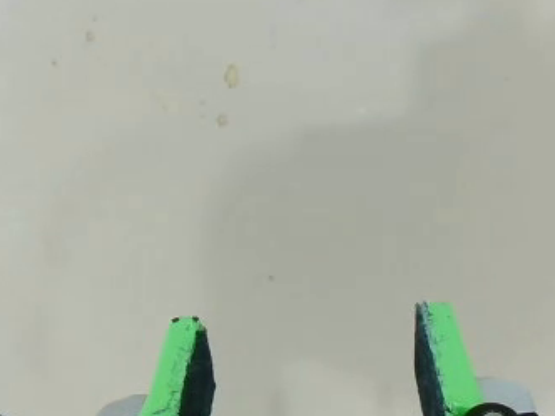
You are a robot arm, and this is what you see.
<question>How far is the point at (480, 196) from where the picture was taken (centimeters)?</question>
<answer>28.6cm.</answer>
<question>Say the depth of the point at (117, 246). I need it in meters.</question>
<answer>0.334m or so.</answer>
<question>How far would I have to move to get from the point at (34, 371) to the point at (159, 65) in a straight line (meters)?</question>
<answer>My estimate is 0.234m.</answer>
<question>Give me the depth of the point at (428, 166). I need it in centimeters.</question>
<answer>Close to 28.5cm.</answer>
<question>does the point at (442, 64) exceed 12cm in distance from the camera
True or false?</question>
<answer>True.</answer>
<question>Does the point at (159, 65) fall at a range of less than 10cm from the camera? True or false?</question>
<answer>False.</answer>
